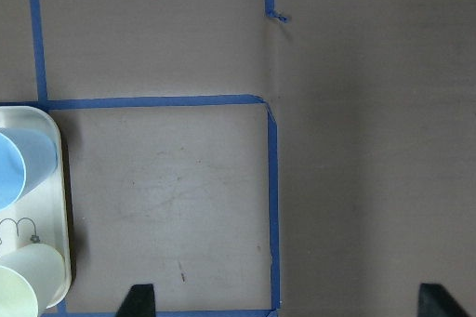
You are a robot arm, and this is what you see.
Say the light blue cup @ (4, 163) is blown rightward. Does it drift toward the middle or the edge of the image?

the middle

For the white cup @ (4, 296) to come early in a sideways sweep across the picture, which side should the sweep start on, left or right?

left

